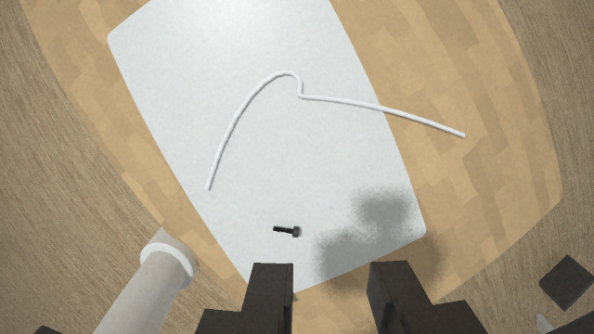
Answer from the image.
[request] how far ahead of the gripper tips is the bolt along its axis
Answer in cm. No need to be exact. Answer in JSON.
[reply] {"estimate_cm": 24}
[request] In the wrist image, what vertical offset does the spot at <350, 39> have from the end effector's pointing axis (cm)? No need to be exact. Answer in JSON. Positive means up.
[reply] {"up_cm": 14}
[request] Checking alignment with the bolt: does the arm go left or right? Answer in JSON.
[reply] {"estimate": "left"}
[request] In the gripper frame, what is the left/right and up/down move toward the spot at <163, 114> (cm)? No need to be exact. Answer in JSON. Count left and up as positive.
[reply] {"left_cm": 19, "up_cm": 5}
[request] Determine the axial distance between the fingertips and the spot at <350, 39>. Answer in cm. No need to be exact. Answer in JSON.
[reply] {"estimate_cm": 25}
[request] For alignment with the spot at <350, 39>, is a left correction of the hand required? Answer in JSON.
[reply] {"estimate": false}
